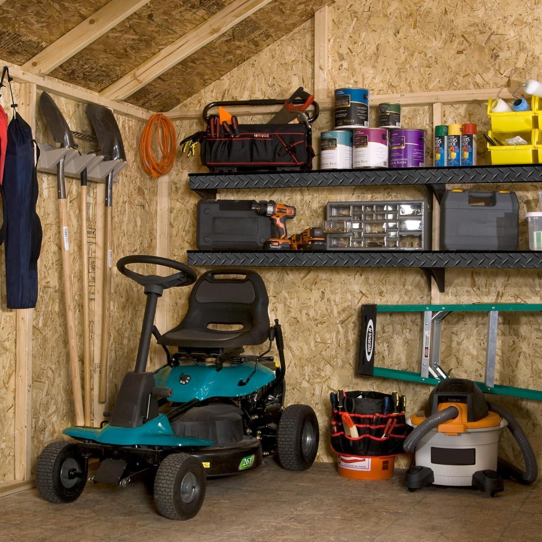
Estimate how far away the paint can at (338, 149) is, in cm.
424.6
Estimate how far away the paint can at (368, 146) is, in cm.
415.6
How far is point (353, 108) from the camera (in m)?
4.176
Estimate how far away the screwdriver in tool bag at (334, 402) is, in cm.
412.5
